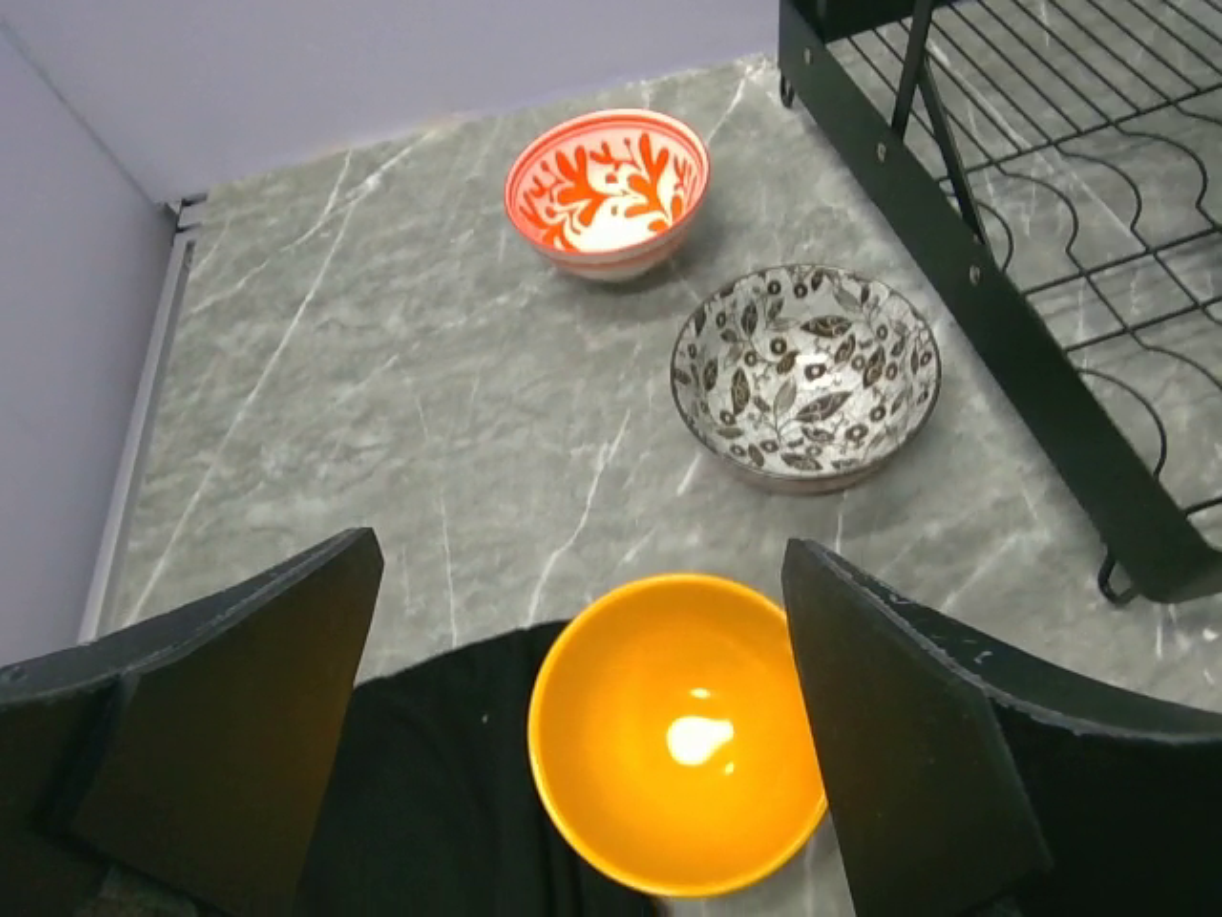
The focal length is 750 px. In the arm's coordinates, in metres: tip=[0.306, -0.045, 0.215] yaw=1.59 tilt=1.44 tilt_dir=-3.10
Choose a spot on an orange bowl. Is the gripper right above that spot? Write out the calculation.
Orange bowl: pixel (673, 749)
Going straight down, the gripper lands at: (664, 738)
Gap right in the image ≈ 0.003 m
Gap up in the image ≈ -0.004 m
Image right, in the arm's axes = (cos(yaw), sin(yaw)) = (cos(1.59), sin(1.59)) = (-0.019, 1.000)
Image up, in the arm's axes = (-sin(yaw), cos(yaw)) = (-1.000, -0.019)
Move = gap right * image right + gap up * image up = 0.003 * (-0.019, 1.000) + (-0.004) * (-1.000, -0.019) = (0.004, 0.003) m
Target = tip + move = (0.306, -0.045) + (0.004, 0.003) = (0.310, -0.042) m
Distance to move = sqrt(0.004^2 + 0.003^2) = 0.005 m
Lined up (within 0.02 m)? 0.005 < 0.02, so yes
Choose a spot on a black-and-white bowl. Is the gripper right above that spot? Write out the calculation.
Black-and-white bowl: pixel (804, 367)
Going straight down, the gripper lands at: (664, 738)
Gap right in the image ≈ 0.075 m
Gap up in the image ≈ 0.180 m
Image right, in the arm's axes = (cos(yaw), sin(yaw)) = (cos(1.59), sin(1.59)) = (-0.019, 1.000)
Image up, in the arm's axes = (-sin(yaw), cos(yaw)) = (-1.000, -0.019)
Move = gap right * image right + gap up * image up = 0.075 * (-0.019, 1.000) + 0.180 * (-1.000, -0.019) = (-0.181, 0.072) m
Target = tip + move = (0.306, -0.045) + (-0.181, 0.072) = (0.125, 0.027) m
Distance to move = sqrt((-0.181)^2 + 0.072^2) = 0.195 m
Lined up (within 0.02 m)? 0.195 >= 0.02, so no
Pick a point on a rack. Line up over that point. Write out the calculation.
Rack: pixel (1033, 144)
Going straight down, the gripper lands at: (664, 738)
Gap right in the image ≈ 0.231 m
Gap up in the image ≈ 0.338 m
Image right, in the arm's axes = (cos(yaw), sin(yaw)) = (cos(1.59), sin(1.59)) = (-0.019, 1.000)
Image up, in the arm's axes = (-sin(yaw), cos(yaw)) = (-1.000, -0.019)
Move = gap right * image right + gap up * image up = 0.231 * (-0.019, 1.000) + 0.338 * (-1.000, -0.019) = (-0.342, 0.225) m
Target = tip + move = (0.306, -0.045) + (-0.342, 0.225) = (-0.036, 0.180) m
Distance to move = sqrt((-0.342)^2 + 0.225^2) = 0.409 m
Lined up to begin with (within 0.02 m)? 0.409 >= 0.02, so no
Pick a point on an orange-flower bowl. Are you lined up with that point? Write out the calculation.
Orange-flower bowl: pixel (604, 191)
Going straight down, the gripper lands at: (664, 738)
Gap right in the image ≈ -0.028 m
Gap up in the image ≈ 0.319 m
Image right, in the arm's axes = (cos(yaw), sin(yaw)) = (cos(1.59), sin(1.59)) = (-0.019, 1.000)
Image up, in the arm's axes = (-sin(yaw), cos(yaw)) = (-1.000, -0.019)
Move = gap right * image right + gap up * image up = -0.028 * (-0.019, 1.000) + 0.319 * (-1.000, -0.019) = (-0.318, -0.034) m
Target = tip + move = (0.306, -0.045) + (-0.318, -0.034) = (-0.012, -0.079) m
Distance to move = sqrt((-0.318)^2 + (-0.034)^2) = 0.320 m
Lined up (within 0.02 m)? 0.320 >= 0.02, so no
